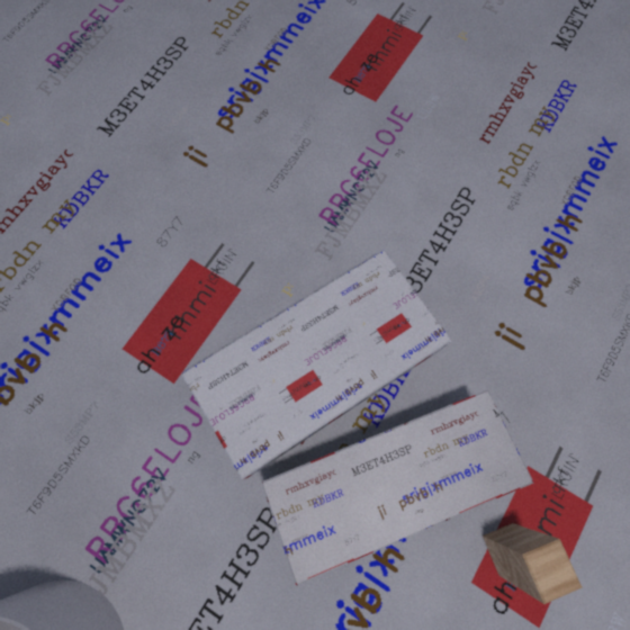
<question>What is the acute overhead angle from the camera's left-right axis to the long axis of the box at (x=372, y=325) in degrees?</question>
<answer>33</answer>
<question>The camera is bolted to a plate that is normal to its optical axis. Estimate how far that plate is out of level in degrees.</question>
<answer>16</answer>
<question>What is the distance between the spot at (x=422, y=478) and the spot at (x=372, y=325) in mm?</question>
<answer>78</answer>
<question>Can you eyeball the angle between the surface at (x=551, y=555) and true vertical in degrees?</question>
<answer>90</answer>
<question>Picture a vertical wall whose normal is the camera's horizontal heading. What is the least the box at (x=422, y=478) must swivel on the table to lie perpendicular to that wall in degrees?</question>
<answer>69</answer>
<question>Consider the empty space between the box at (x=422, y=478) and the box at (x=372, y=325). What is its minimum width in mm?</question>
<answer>6</answer>
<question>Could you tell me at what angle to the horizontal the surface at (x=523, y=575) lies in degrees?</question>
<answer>90</answer>
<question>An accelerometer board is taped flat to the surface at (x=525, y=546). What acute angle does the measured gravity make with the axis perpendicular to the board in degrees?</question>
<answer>90</answer>
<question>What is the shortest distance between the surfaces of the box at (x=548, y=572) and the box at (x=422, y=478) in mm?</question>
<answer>20</answer>
